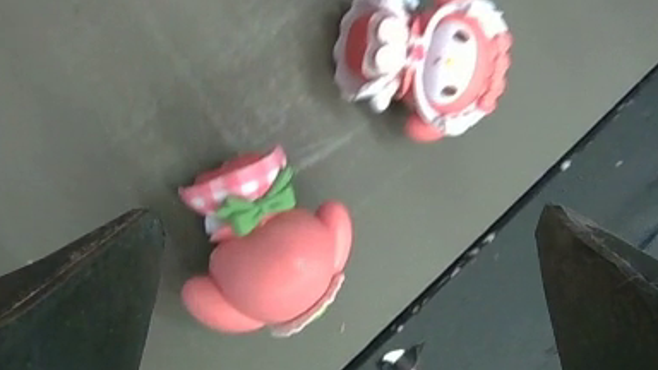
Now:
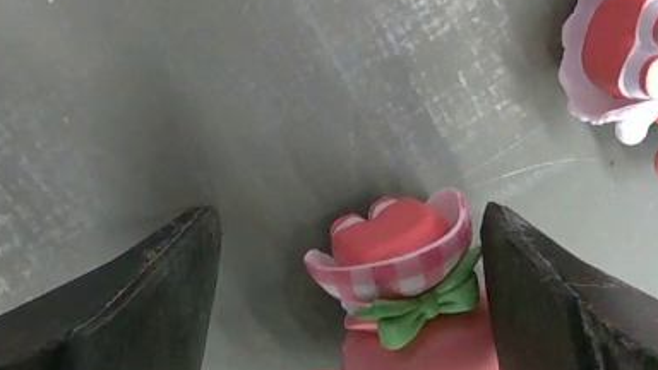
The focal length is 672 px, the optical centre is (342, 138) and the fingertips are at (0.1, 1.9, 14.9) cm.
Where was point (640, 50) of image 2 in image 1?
[371, 46]
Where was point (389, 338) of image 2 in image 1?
[238, 226]
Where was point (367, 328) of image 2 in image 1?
[224, 232]
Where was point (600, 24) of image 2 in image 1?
[351, 37]
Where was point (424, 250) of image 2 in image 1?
[255, 165]
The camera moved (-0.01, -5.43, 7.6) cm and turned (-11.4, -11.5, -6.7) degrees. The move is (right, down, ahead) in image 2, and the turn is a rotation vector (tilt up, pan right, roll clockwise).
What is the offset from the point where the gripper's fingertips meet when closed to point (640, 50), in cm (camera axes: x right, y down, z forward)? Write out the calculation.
In image 1: (371, 46)
Lens distortion: small
Corrected for the turn = (371, 46) rotated by (11.4, 11.5, 6.7) degrees = (534, -89)
Parallax in y = -89 - 50 = -139 px
Pixels from centre = -89 - 138 = -227 px
Depth = (focal length * move down - pixels from centre * move ahead) / parallax = (672 * (-5.43) - (-227) * 7.6) / (-139) = (-3648.96 - (-1725.2)) / (-139) = -1923.76 / (-139) = 13.8 cm
Right of the camera = (x - centre x) * depth / focal length = (640 - 342) * 13.8 / 672 = 6.1 cm
Down from the camera = (y - centre y) * depth / focal length = (50 - 138) * 13.8 / 672 = -1.8 cm
Offset = (right, down, depth) - fingertips = (6.1, -1.8, 13.8) - (0.1, 1.9, 14.9) = (6.0, -3.7, -1.1) cm
Between the fingers? no
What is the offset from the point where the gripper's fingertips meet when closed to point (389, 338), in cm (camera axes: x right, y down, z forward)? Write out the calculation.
In image 1: (238, 226)
Lens distortion: small
Corrected for the turn = (238, 226) rotated by (11.4, 11.5, 6.7) degrees = (372, 87)
Parallax in y = 87 - 338 = -251 px
Pixels from centre = 87 - 138 = -51 px
Depth = (focal length * move down - pixels from centre * move ahead) / parallax = (672 * (-5.43) - (-51) * 7.6) / (-251) = (-3648.96 - (-387.6)) / (-251) = -3261.36 / (-251) = 13.0 cm
Right of the camera = (x - centre x) * depth / focal length = (389 - 342) * 13.0 / 672 = 0.9 cm
Down from the camera = (y - centre y) * depth / focal length = (338 - 138) * 13.0 / 672 = 3.9 cm
Offset = (right, down, depth) - fingertips = (0.9, 3.9, 13.0) - (0.1, 1.9, 14.9) = (0.8, 2.0, -1.9) cm
Between the fingers? maybe
